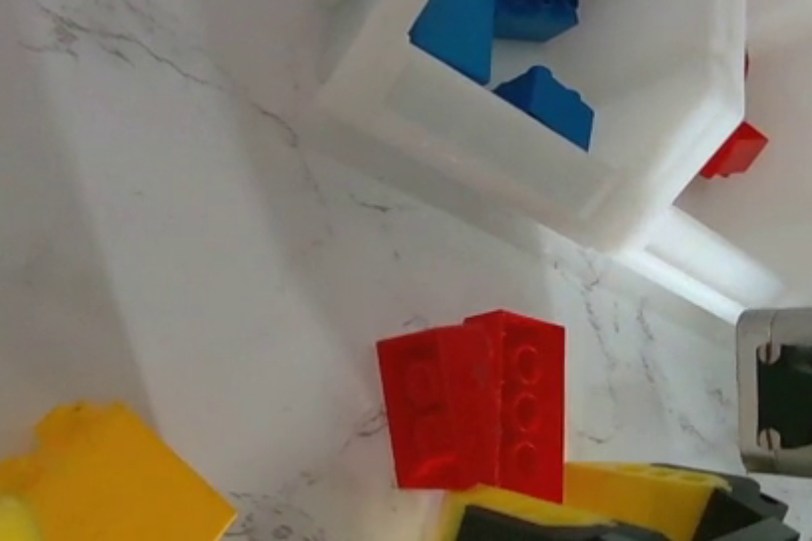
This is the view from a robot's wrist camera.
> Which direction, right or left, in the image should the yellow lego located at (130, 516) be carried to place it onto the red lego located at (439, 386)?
right
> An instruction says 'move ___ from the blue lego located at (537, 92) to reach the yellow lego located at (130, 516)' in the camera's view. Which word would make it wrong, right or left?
right
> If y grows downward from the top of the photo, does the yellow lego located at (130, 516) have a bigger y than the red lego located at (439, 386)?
yes
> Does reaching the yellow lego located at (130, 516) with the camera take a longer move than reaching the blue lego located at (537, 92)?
no
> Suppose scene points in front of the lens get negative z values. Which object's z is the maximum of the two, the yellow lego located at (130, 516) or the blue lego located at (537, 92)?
the yellow lego
